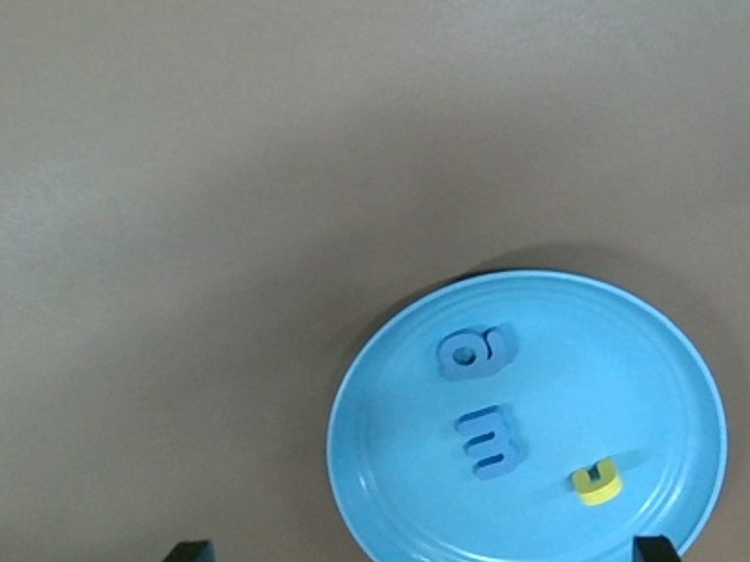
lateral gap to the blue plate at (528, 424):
Right by 4 cm.
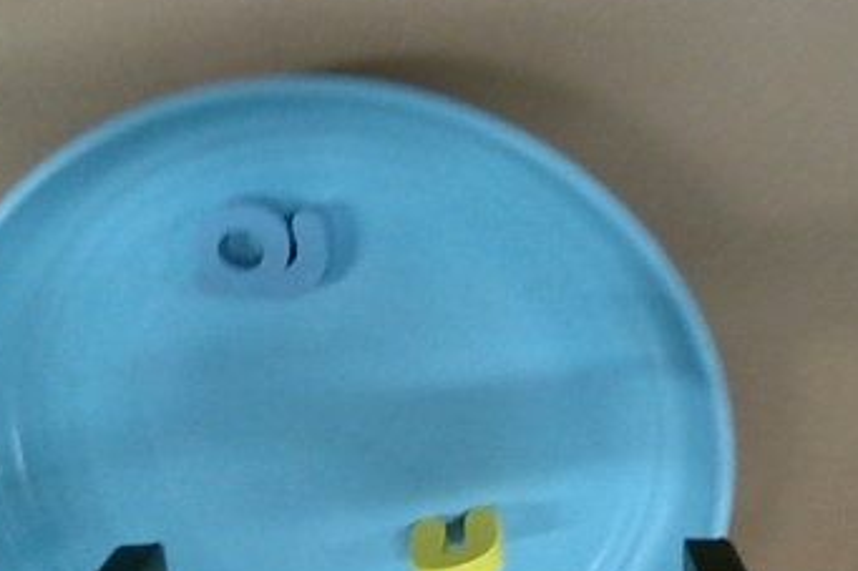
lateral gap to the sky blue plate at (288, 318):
Left by 4 cm.
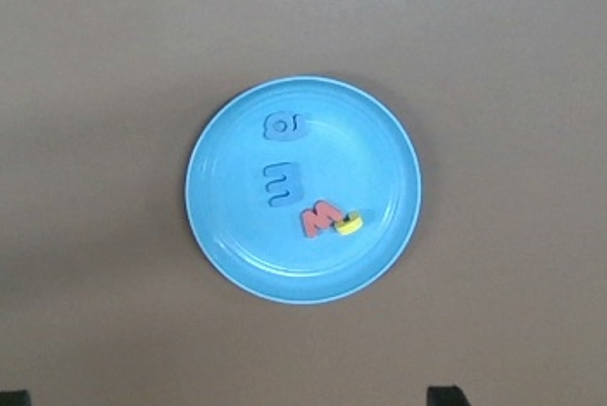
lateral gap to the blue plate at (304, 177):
Right by 4 cm.
